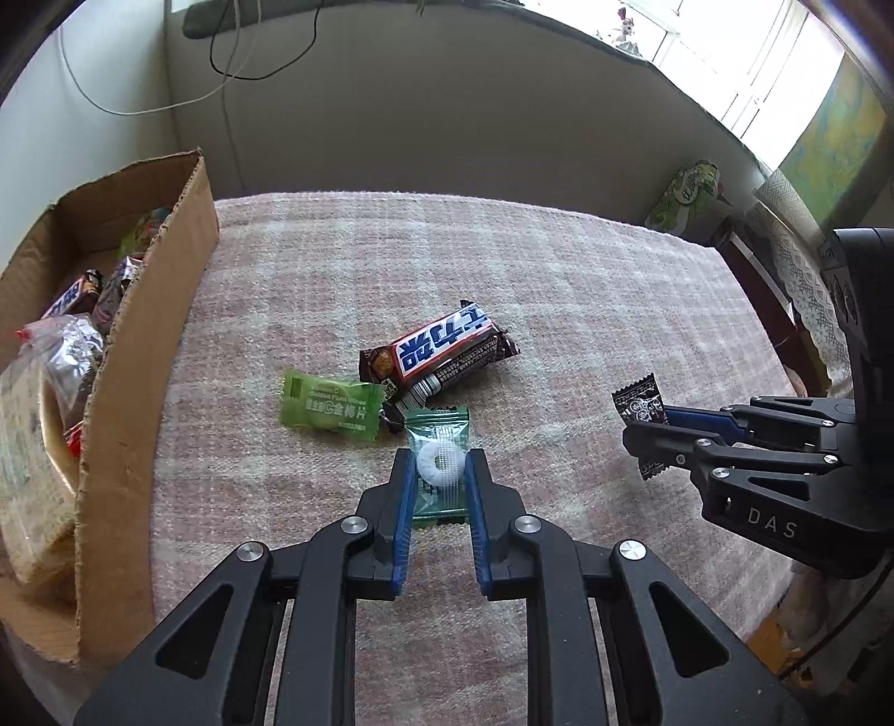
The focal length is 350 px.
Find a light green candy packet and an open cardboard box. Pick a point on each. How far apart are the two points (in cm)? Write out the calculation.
Light green candy packet: pixel (330, 405), depth ≈ 14.5 cm
Open cardboard box: pixel (146, 313), depth ≈ 10.2 cm
Gap across the image ≈ 8.3 cm
Depth gap = 14.5 − 10.2 = 4.3 cm
Distance = √(gap across the image² + depth gap²) = √(8.3² + 4.3²) = 9.3 cm
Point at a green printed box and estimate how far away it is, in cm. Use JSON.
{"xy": [690, 196], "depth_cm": 60.7}
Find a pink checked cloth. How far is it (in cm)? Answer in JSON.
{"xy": [559, 291], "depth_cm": 22.3}
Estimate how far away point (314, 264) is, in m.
0.19
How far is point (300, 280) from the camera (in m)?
0.18
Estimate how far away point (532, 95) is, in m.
0.46
